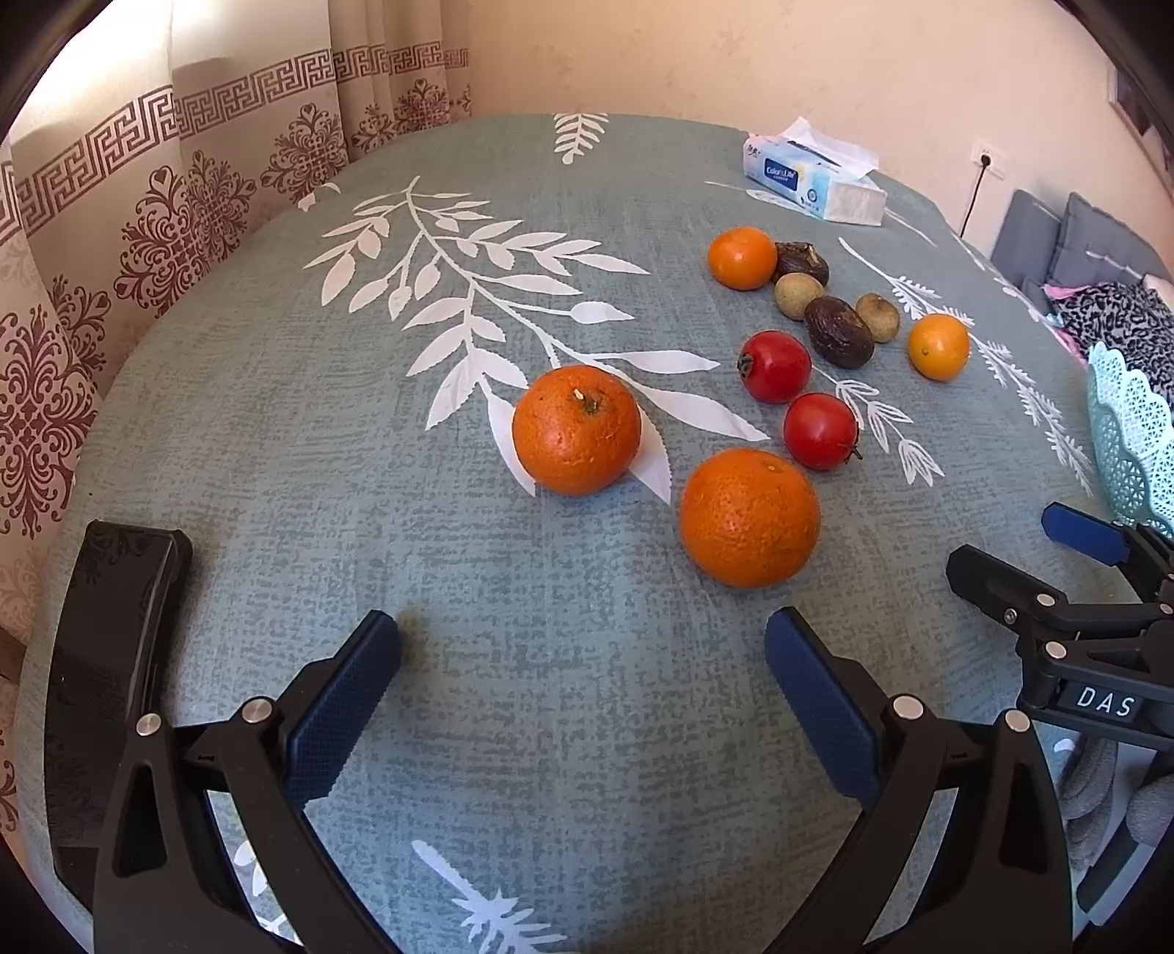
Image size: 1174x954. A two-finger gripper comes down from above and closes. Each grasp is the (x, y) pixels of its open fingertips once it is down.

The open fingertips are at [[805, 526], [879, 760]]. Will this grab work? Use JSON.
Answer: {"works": false, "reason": "finger_hits_object"}

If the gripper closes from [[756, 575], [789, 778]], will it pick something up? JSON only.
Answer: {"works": false, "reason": "finger_hits_object"}

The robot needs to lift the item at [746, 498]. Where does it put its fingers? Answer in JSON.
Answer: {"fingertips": [[652, 480], [826, 594]]}

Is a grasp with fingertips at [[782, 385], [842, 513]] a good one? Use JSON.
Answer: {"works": false, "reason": "blocked"}

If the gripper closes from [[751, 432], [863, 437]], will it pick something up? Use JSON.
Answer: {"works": true}

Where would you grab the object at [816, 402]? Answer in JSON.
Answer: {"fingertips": [[750, 440], [872, 443]]}

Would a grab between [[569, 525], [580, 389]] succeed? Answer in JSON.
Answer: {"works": true}

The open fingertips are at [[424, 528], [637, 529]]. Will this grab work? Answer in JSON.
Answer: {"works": false, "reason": "misses"}

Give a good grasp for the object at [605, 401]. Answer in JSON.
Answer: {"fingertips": [[481, 446], [670, 452]]}

